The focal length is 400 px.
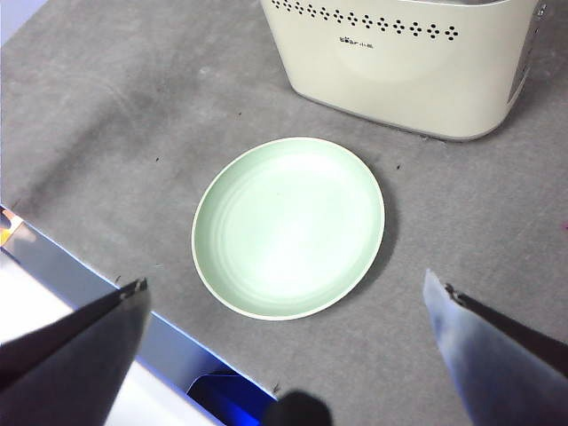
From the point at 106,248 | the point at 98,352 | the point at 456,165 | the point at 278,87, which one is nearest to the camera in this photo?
the point at 98,352

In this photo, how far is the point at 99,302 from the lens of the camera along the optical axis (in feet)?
0.354

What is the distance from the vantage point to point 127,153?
20.97 inches

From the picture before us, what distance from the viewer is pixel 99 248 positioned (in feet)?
1.551

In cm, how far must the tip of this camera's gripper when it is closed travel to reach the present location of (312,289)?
24.8

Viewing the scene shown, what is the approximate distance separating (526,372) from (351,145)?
375 millimetres

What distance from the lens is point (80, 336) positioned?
0.298 ft

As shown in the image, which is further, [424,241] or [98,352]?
[424,241]

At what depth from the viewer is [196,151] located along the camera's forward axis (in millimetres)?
504

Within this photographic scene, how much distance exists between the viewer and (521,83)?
0.384 m

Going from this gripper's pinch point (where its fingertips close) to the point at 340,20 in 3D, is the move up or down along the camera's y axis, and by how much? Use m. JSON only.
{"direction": "up", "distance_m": 0.187}

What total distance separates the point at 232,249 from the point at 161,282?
0.287 ft

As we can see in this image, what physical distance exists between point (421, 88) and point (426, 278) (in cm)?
17.0

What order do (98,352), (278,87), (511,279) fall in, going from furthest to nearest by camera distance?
(278,87)
(511,279)
(98,352)

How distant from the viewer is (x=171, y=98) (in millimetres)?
558

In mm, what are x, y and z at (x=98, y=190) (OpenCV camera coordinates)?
(-247, -28, 515)

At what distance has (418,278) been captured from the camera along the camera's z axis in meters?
0.363

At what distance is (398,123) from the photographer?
16.49 inches

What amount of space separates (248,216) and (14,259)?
31.2 centimetres

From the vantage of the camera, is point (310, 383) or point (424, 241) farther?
point (424, 241)

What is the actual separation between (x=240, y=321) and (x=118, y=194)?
0.240 metres

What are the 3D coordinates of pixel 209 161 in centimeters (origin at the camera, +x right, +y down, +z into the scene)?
(-10.1, -6.2, 49.2)

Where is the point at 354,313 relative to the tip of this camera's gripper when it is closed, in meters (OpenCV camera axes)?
(0.058, 0.067, 0.230)

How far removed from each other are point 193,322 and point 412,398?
21.5 centimetres

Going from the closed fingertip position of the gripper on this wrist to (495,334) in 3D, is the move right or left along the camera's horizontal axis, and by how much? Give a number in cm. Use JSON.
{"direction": "right", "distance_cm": 4.9}

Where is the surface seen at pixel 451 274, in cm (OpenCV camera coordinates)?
(14.3, 5.6, 35.8)
